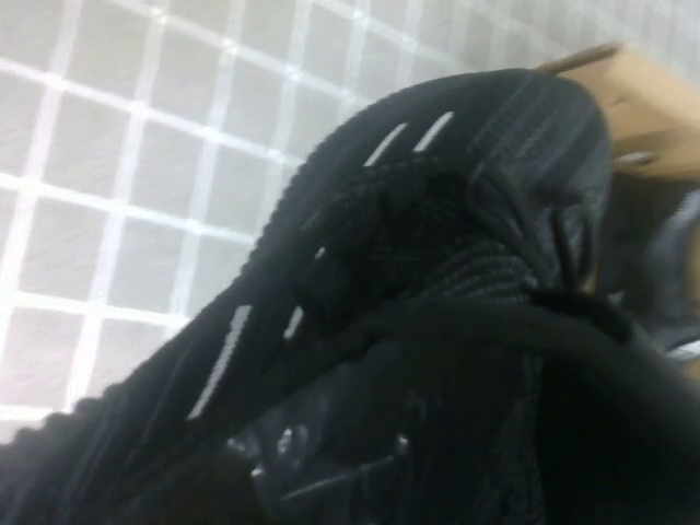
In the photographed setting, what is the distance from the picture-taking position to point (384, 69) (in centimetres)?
40.7

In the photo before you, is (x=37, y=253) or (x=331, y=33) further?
(x=331, y=33)

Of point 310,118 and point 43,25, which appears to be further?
point 310,118

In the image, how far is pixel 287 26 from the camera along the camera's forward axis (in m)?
0.367

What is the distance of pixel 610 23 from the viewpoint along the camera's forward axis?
0.548 meters

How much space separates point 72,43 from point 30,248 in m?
0.096

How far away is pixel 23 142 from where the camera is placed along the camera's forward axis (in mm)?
290

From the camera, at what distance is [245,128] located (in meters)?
0.352

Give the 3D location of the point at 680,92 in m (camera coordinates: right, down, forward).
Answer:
(0.191, -0.100, 0.373)

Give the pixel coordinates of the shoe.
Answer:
[438, 275]

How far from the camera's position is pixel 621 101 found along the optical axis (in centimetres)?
37.3

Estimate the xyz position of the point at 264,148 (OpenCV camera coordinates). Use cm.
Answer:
(-4.2, -6.7, 35.8)

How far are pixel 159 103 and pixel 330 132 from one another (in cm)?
10.2

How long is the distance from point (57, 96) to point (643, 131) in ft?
1.111

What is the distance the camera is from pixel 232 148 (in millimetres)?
347

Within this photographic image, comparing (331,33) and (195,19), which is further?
(331,33)

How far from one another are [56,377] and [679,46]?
59.8 centimetres

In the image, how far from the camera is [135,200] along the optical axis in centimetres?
31.7
